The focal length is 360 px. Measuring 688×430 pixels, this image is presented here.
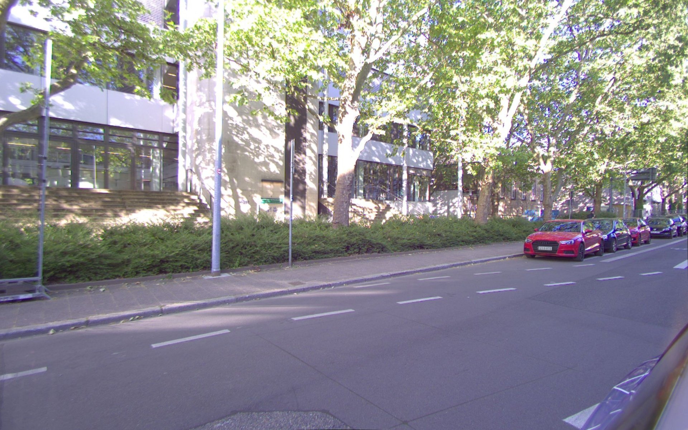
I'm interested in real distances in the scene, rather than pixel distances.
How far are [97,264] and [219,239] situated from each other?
8.94 ft

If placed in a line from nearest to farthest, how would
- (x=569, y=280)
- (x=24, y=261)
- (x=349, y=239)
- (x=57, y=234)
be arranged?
(x=24, y=261)
(x=57, y=234)
(x=569, y=280)
(x=349, y=239)

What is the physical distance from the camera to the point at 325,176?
2146cm

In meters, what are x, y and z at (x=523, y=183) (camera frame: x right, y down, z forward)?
(24.48, -3.48, 47.25)

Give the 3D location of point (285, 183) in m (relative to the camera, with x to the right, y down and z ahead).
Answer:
(-2.81, -1.39, 18.61)

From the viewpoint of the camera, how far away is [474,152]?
16.9 metres

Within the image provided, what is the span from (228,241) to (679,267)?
12.7m

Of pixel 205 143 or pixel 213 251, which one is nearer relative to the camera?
pixel 213 251

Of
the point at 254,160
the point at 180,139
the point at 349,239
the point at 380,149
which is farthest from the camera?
the point at 380,149

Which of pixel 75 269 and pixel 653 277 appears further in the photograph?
pixel 653 277

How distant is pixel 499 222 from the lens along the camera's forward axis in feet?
57.7

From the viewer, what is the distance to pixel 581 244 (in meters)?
11.9

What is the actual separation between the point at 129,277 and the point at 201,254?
161 cm

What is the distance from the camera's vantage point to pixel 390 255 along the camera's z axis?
38.4 ft

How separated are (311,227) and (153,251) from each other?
4.61 meters

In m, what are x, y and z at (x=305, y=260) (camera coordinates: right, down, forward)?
(-0.92, 1.30, 9.75)

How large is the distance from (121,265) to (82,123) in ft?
45.1

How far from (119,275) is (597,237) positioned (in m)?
15.1

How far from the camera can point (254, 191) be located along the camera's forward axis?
689 inches

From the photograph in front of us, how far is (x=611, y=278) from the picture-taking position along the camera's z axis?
8.31 m

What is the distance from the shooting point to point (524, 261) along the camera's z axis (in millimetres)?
11775

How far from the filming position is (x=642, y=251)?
14998 millimetres

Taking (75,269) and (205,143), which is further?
(205,143)
